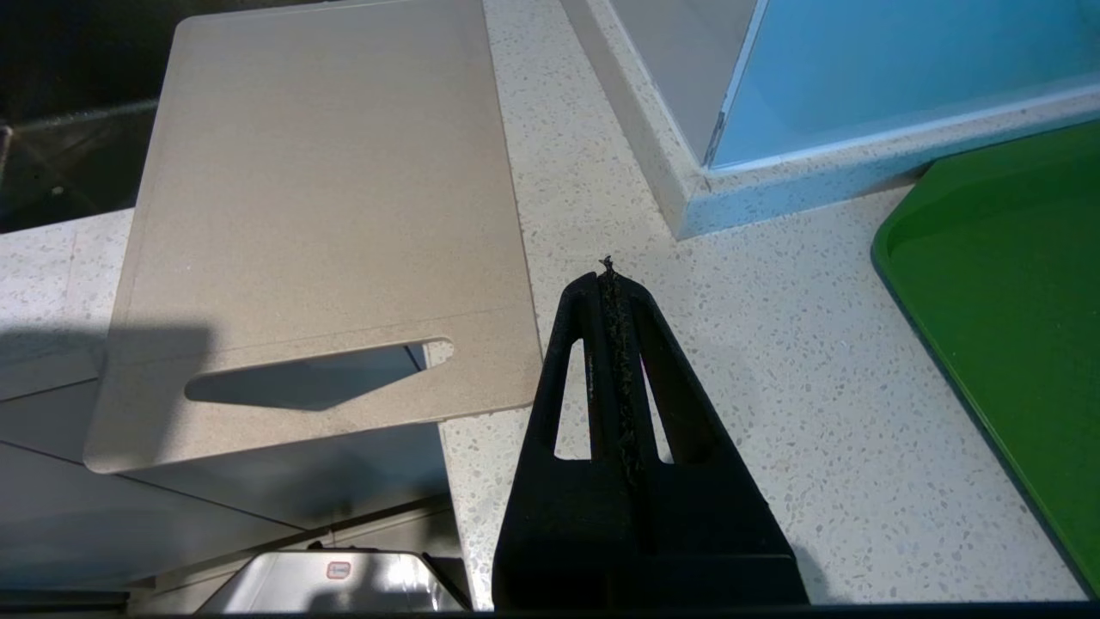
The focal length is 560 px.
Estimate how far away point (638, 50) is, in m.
0.38
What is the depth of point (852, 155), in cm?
34.4
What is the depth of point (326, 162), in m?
0.38
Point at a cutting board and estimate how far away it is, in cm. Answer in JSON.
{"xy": [326, 198], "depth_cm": 36.6}
